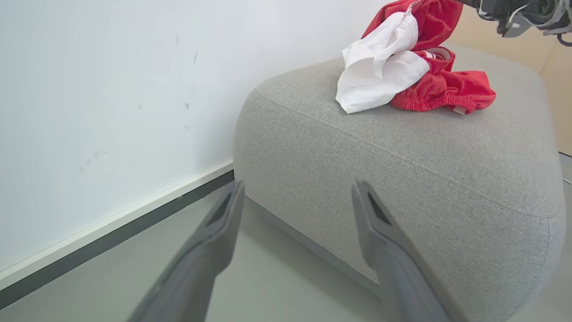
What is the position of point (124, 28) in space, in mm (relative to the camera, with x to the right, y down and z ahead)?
(-258, -211, 447)

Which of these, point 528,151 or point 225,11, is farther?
point 225,11

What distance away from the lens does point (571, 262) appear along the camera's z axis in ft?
2.115

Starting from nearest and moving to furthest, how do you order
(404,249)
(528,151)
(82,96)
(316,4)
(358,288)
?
(404,249)
(528,151)
(82,96)
(358,288)
(316,4)

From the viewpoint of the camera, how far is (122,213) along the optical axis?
0.571 meters

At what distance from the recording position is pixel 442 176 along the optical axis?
35.2cm

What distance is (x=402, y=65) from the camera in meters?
0.402

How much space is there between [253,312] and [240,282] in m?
0.070

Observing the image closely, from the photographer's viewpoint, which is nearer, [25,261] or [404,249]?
[404,249]

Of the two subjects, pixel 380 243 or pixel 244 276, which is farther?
pixel 244 276

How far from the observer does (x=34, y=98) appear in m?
0.392

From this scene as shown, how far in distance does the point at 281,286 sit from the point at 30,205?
1.525 ft

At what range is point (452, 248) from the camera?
0.339 m

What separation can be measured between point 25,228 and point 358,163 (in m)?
0.560

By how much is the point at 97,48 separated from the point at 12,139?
18.0 cm

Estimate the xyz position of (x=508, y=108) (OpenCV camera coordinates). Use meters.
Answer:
(0.408, -0.096, 0.471)

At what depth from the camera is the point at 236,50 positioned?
2.071ft

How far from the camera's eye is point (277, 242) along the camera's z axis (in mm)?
625

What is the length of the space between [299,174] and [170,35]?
1.127 ft

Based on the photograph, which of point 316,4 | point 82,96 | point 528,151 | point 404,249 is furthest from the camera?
point 316,4

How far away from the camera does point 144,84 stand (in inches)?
19.93

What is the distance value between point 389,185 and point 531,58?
1316 millimetres

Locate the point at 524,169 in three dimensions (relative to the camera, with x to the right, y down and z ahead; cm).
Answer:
(32.3, 1.0, 34.1)
